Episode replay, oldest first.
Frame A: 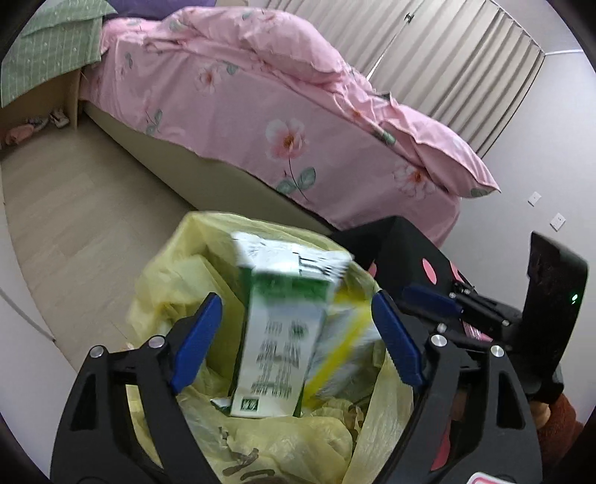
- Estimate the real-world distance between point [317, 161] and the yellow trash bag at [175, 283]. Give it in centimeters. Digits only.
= 47.4
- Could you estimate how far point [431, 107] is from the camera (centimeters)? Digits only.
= 162.5
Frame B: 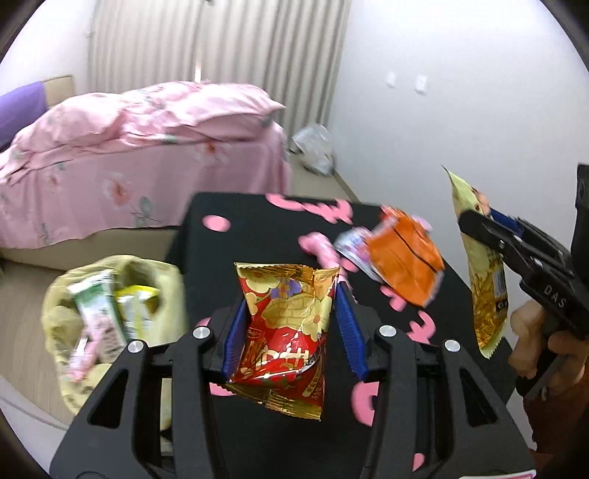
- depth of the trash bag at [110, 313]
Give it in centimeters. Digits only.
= 22.4
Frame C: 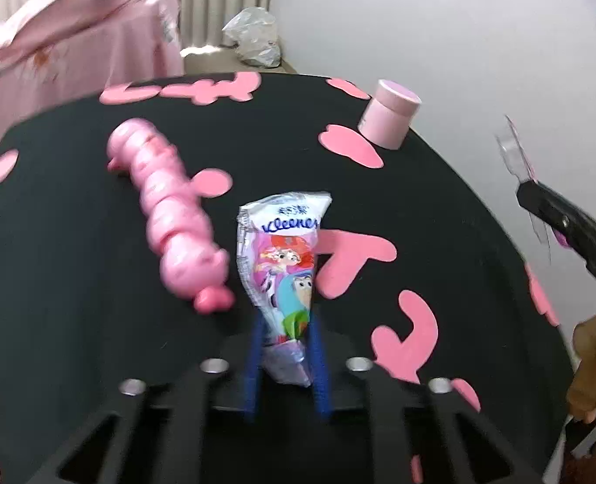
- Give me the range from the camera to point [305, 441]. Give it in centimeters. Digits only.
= 9.8
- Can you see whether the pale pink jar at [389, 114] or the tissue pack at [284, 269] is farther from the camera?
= pale pink jar
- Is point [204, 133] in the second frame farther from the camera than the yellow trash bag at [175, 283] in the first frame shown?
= Yes
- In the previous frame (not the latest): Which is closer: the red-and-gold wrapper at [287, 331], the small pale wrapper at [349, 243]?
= red-and-gold wrapper
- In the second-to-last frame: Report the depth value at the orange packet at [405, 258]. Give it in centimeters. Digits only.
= 35.0
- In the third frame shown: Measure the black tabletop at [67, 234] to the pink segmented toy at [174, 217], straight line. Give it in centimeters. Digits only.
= 8.5
